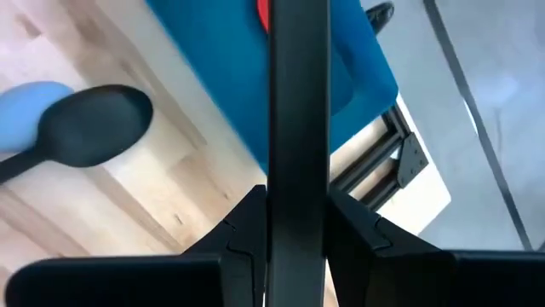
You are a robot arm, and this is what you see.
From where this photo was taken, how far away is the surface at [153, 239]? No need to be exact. 0.3 m
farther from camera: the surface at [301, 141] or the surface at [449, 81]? the surface at [449, 81]
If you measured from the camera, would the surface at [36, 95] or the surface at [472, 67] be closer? the surface at [36, 95]
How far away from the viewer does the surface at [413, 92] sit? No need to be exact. 1.3 m
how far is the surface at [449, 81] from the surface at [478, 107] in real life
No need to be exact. 0.3 m
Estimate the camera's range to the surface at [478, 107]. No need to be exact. 1.5 m
